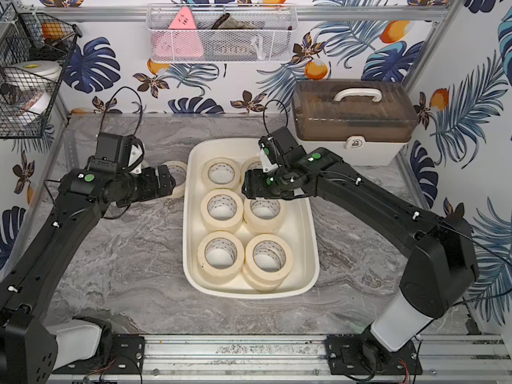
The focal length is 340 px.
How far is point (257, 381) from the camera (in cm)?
74.0
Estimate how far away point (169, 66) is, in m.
1.119
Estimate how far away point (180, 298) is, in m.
0.844
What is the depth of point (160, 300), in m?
0.837
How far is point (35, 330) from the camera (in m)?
0.403
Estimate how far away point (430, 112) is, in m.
1.052
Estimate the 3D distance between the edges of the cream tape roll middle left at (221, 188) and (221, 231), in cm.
12.2
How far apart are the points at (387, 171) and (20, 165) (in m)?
1.128
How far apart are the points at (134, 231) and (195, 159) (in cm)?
26.9
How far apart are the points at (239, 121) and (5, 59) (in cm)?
74.1
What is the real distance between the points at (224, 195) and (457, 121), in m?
0.671
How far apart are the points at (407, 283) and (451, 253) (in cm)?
8.1
